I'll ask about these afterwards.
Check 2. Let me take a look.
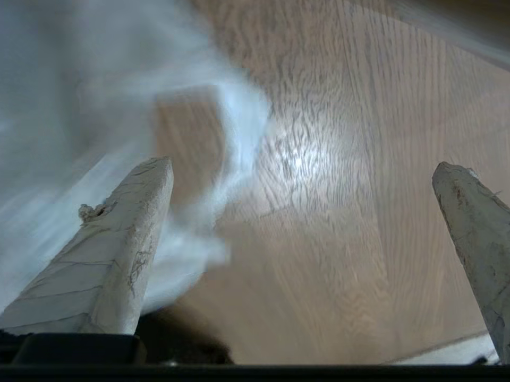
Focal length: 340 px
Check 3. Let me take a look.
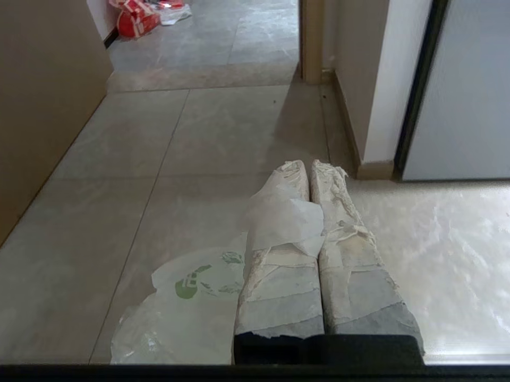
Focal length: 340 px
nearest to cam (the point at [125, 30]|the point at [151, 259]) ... point at [151, 259]
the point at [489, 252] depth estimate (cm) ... 88
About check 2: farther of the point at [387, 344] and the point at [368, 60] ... point at [387, 344]
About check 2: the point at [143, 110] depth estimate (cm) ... 45
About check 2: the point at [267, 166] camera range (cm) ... 53
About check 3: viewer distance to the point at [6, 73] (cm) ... 110
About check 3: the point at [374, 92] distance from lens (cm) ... 91
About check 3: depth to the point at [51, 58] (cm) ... 130
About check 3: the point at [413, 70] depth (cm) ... 85
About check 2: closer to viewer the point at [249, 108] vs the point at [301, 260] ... point at [249, 108]
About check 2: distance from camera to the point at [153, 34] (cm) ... 40
